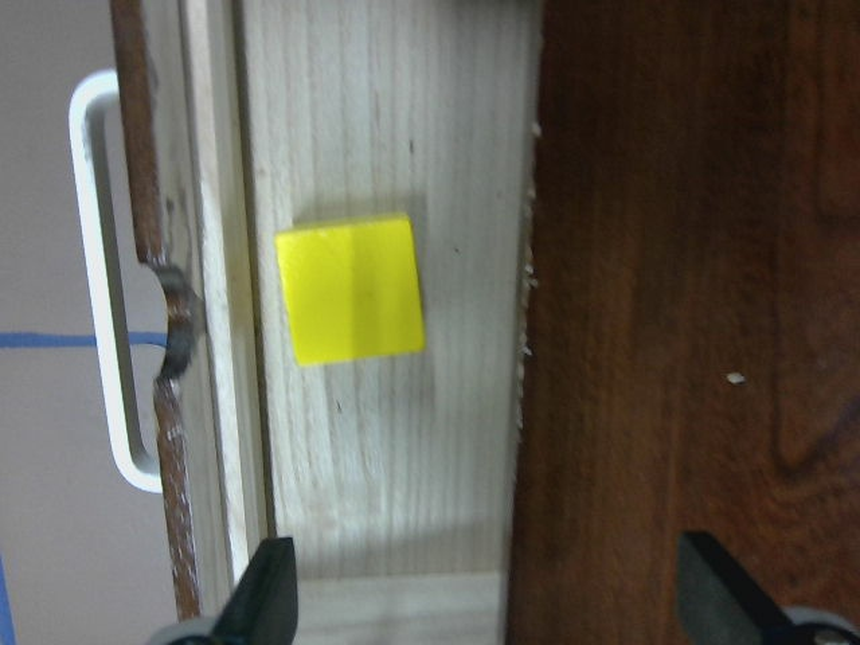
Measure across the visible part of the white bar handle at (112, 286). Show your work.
True size ≈ 15.9 cm
Opposite edges: (90, 75), (134, 486)
Apparent size = √((134 − 90)² + (486 − 75)²) = 413 px
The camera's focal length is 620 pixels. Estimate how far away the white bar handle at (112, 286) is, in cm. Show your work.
Distance = focal length × true size / apparent size = 620 × 15.9 / 413 = 23.9 cm
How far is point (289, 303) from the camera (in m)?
0.23
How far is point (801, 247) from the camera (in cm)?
20.0
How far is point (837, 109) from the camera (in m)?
0.19
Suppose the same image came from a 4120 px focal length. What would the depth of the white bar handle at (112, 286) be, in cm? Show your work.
Distance = focal length × true size / apparent size = 4120 × 15.9 / 413 = 158.6 cm
